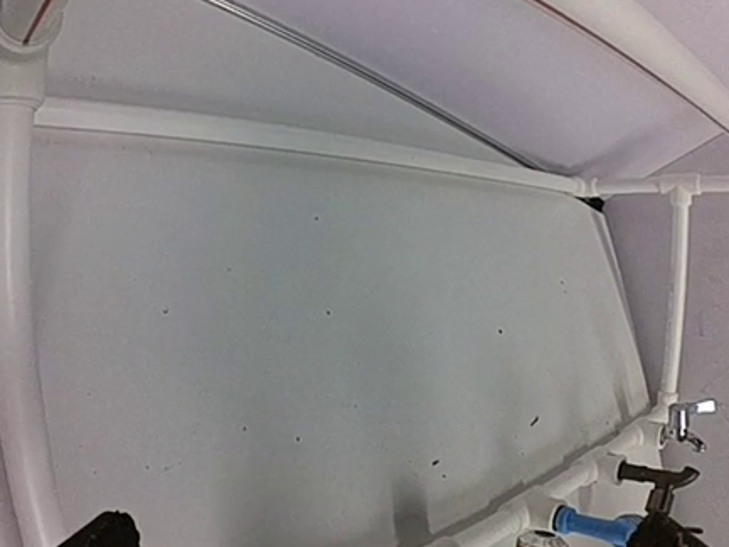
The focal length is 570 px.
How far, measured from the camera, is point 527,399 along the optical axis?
640 mm

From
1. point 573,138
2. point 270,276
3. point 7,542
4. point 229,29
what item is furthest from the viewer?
point 573,138

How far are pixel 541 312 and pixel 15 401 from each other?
639 mm

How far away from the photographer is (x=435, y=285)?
620 millimetres

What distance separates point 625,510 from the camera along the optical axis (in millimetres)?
677

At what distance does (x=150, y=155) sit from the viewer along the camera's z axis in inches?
18.17

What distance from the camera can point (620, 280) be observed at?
935 mm

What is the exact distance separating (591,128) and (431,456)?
0.616m

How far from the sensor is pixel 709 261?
0.841 meters

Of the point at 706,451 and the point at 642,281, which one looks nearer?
the point at 706,451

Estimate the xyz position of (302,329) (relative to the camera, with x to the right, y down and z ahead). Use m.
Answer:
(-0.054, 0.048, 0.490)

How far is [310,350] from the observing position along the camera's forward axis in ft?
1.593

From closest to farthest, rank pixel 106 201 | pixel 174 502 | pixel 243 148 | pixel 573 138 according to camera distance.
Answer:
pixel 174 502 < pixel 106 201 < pixel 243 148 < pixel 573 138

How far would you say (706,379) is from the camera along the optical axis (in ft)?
2.619

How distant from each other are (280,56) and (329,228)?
0.728 feet

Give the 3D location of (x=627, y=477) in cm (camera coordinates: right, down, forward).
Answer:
(30.7, 24.3, 60.0)

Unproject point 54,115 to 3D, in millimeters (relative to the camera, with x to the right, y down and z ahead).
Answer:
(-245, -122, 395)

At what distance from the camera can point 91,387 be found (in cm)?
35.8

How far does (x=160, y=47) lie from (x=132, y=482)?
1.313 feet

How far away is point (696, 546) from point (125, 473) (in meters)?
0.358

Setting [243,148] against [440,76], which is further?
[440,76]

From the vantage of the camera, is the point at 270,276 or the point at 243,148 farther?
the point at 243,148

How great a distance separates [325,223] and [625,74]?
1.729 ft
